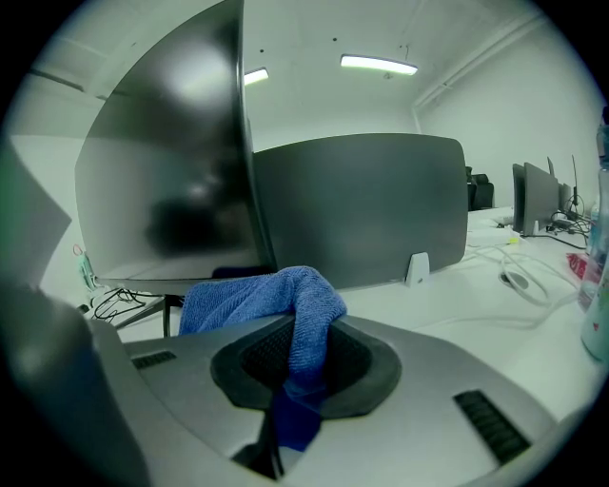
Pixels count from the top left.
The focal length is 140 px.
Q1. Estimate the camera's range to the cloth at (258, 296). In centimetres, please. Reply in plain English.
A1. 9.4 cm.

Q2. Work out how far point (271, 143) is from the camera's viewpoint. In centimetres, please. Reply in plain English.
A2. Around 247.8 cm.

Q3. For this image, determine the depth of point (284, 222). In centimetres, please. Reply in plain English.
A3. 20.7 cm from the camera.

